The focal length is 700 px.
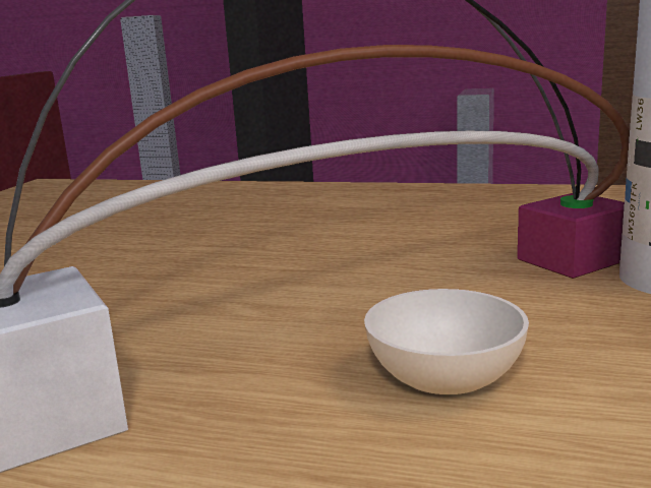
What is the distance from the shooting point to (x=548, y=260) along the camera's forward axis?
24.52 inches

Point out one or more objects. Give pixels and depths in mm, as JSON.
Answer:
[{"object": "bowl", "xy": [447, 332], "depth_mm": 485}]

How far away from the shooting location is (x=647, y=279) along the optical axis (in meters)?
0.56

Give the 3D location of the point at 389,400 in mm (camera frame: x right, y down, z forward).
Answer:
(39, 96, 431)

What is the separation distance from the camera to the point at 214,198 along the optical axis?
0.96m

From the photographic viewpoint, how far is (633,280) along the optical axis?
57.6cm

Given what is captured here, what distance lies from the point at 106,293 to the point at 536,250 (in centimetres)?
39.4

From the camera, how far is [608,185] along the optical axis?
0.62 metres

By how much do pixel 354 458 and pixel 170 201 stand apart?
65.3 centimetres

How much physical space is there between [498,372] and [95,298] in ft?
0.78

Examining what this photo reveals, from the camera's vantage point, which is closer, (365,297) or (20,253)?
(20,253)

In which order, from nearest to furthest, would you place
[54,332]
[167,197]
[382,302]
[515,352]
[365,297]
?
[54,332], [515,352], [382,302], [365,297], [167,197]

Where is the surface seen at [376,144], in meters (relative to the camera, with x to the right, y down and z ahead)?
(0.033, -0.065, 0.455)

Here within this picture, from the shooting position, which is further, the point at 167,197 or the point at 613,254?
the point at 167,197

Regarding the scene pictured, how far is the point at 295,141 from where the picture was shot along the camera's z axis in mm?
2629

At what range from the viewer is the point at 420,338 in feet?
1.59

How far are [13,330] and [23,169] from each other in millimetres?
88

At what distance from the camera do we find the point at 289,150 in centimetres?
42.7
